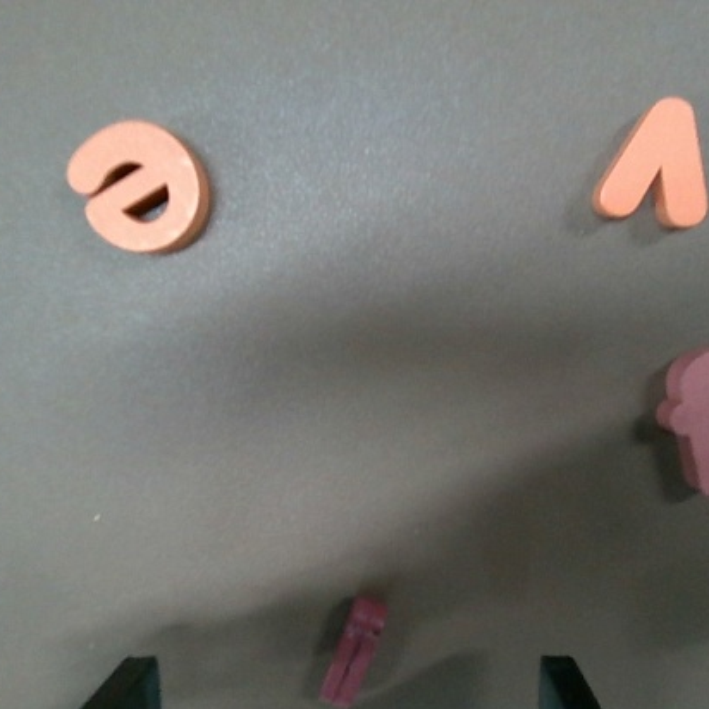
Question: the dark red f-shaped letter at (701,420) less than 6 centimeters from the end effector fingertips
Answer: no

